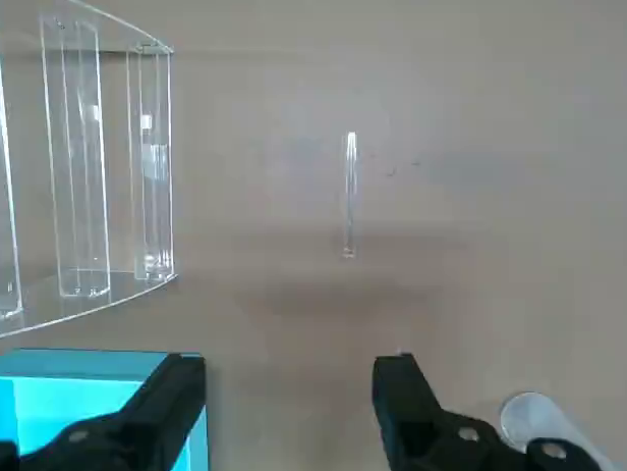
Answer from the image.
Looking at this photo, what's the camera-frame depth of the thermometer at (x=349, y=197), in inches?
Roughly 21.8 in from the viewpoint.

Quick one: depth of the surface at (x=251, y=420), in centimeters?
It's 61.2 cm away.

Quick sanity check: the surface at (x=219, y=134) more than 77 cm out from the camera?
no

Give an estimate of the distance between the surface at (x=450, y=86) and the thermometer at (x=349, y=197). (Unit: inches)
~7.9 in

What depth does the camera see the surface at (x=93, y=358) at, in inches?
Roughly 23.0 in from the viewpoint.

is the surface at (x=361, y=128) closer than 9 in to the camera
no

